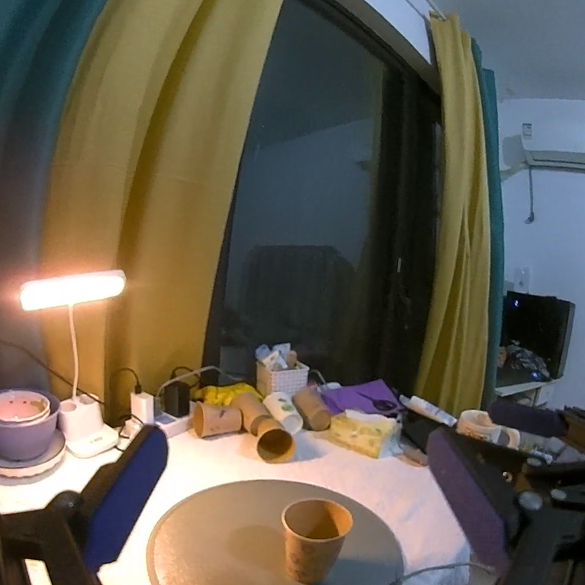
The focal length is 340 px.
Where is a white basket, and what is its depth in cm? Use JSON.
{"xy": [283, 380], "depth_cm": 75.1}
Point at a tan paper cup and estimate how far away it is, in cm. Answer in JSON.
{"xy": [317, 526], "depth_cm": 33.8}
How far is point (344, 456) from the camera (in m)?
0.61
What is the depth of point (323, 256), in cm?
112.0
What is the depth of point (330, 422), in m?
0.67
